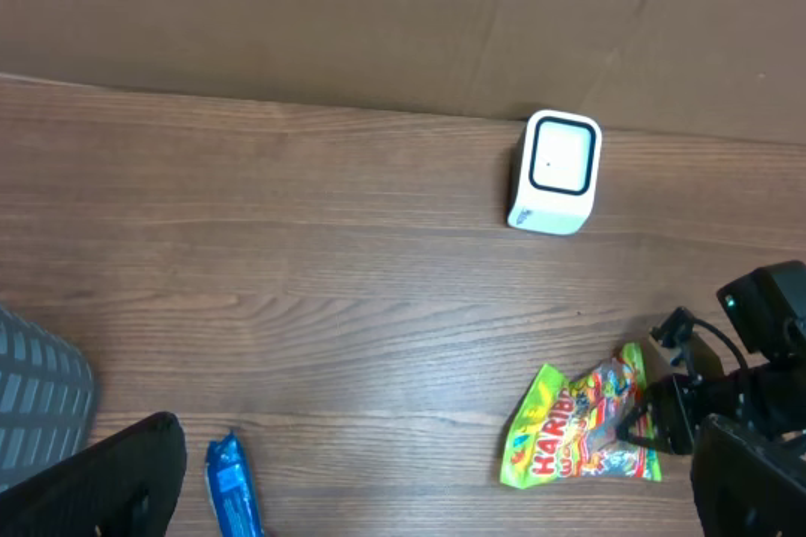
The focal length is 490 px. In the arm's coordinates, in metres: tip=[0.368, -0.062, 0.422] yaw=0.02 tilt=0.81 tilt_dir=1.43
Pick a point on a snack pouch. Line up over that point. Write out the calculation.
Snack pouch: at (561, 445)
Where the gripper would land: (361, 442)
Offset right in the picture: about 0.202 m
Offset up in the picture: about -0.001 m
Picture right, in the arm's axes = (cos(yaw), sin(yaw)) = (cos(0.02), sin(0.02)) = (1.000, 0.020)
Picture up, in the arm's axes = (-sin(yaw), cos(yaw)) = (-0.020, 1.000)
Move = offset right * picture right + offset up * picture up = 0.202 * (1.000, 0.020) + (-0.001) * (-0.020, 1.000) = (0.202, 0.003) m
Target = tip + move = (0.368, -0.062) + (0.202, 0.003) = (0.570, -0.059) m
Distance to move = sqrt(0.202^2 + 0.003^2) = 0.202 m
Lined up to begin with (within 0.02 m)? 0.202 >= 0.02, so no
